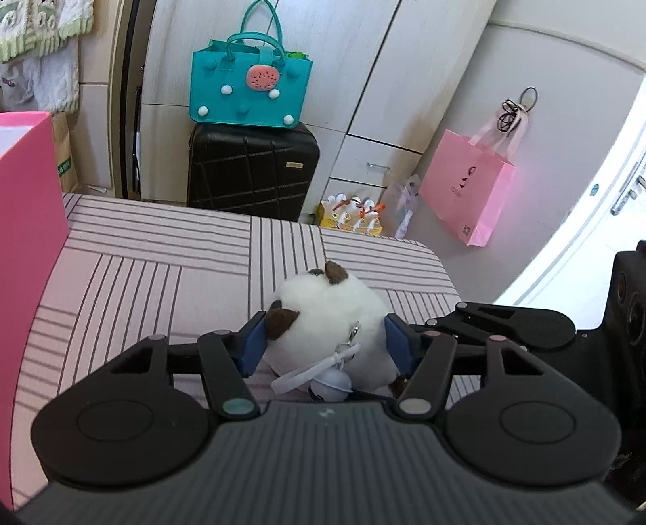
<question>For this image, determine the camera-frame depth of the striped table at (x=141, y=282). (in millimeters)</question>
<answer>195 millimeters.</answer>
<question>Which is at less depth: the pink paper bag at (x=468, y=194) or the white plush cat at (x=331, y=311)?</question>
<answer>The white plush cat.</answer>
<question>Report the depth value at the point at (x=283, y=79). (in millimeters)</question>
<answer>660 millimeters.</answer>
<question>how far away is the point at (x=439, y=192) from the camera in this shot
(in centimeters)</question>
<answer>91.1 centimeters.</answer>
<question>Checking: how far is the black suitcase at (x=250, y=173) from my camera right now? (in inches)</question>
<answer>30.5 inches.</answer>
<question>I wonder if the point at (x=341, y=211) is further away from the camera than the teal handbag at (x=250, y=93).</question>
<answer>Yep.</answer>
